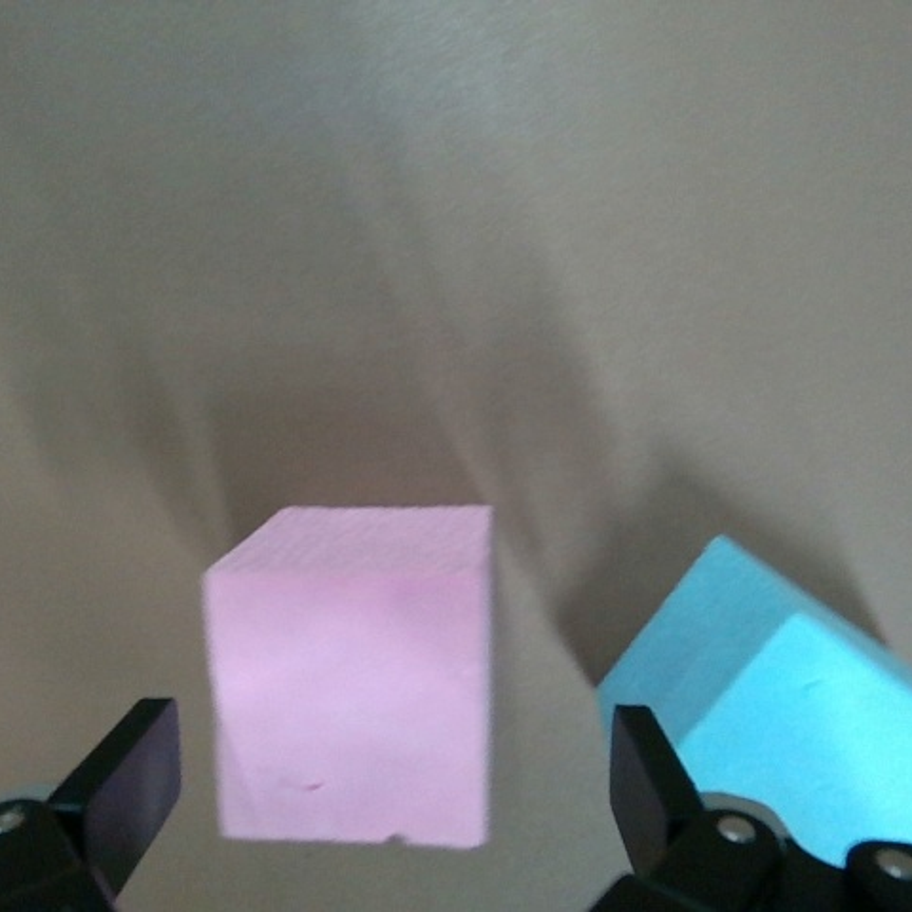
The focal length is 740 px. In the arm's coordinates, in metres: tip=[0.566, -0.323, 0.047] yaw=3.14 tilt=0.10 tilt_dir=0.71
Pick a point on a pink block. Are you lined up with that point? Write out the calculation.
Pink block: pixel (352, 669)
Spot straight below the gripper: (396, 742)
Offset right in the picture: about -0.008 m
Offset up in the picture: about 0.019 m
Picture right, in the arm's axes = (cos(yaw), sin(yaw)) = (cos(3.14), sin(3.14)) = (-1.000, 0.002)
Picture up, in the arm's axes = (-sin(yaw), cos(yaw)) = (-0.002, -1.000)
Move = offset right * picture right + offset up * picture up = -0.008 * (-1.000, 0.002) + 0.019 * (-0.002, -1.000) = (0.008, -0.019) m
Goal = tip + move = (0.566, -0.323) + (0.008, -0.019) = (0.574, -0.342) m
Distance to move = sqrt(0.008^2 + (-0.019)^2) = 0.021 m
Lined up (within 0.02 m)? 0.021 >= 0.02, so no
